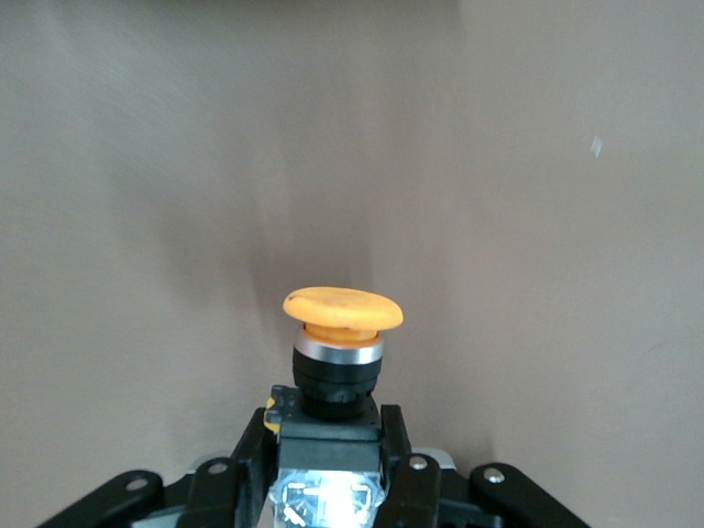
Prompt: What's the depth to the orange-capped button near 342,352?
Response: 0.126 metres

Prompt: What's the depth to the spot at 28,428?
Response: 0.177 metres

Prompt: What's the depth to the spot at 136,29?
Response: 0.164 metres

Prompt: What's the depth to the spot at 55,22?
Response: 0.157 metres

